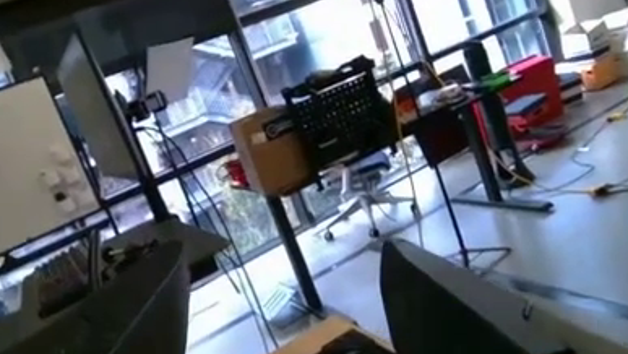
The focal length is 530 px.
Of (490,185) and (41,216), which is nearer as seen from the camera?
(41,216)

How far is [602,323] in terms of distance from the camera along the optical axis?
2.162 meters

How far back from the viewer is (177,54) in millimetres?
3004

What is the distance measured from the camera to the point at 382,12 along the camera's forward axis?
14.034 feet

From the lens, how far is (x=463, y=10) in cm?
477.7

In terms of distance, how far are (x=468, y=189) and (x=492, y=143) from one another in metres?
0.429

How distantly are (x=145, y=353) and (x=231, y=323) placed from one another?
313.4 cm

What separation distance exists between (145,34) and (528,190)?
2.692 m

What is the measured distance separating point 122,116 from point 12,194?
7.042ft

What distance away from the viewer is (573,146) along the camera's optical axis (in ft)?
13.317

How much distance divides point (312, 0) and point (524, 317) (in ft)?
13.586

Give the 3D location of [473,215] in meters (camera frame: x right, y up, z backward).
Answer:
(1.000, -0.242, -3.538)

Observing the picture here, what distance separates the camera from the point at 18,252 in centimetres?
294.6

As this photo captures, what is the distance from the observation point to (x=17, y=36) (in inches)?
117.56

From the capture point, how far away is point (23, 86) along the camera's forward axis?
2799mm

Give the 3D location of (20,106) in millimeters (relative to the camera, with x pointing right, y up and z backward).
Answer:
(-1662, 401, -2784)

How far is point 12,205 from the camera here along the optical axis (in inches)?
108.58

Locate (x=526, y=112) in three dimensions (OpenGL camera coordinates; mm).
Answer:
(1650, 508, -4390)

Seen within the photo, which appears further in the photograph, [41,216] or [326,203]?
[326,203]

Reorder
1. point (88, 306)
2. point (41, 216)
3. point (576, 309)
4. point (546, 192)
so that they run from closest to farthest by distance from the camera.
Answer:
point (88, 306), point (576, 309), point (41, 216), point (546, 192)

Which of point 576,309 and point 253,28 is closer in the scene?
point 576,309

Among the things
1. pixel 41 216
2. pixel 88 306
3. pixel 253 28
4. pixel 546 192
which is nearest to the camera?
pixel 88 306

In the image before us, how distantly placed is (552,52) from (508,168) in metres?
2.031
